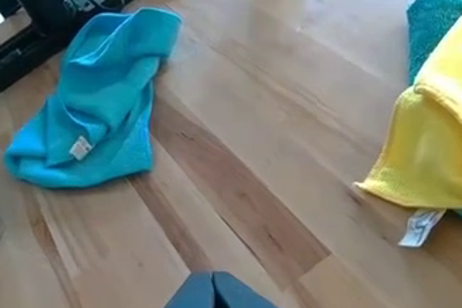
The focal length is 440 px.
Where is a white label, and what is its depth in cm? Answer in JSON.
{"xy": [426, 219], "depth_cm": 28.6}
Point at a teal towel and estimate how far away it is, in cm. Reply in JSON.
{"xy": [441, 4], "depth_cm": 34.5}
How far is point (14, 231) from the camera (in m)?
0.43
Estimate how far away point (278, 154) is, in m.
0.36
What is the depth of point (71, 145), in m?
0.44
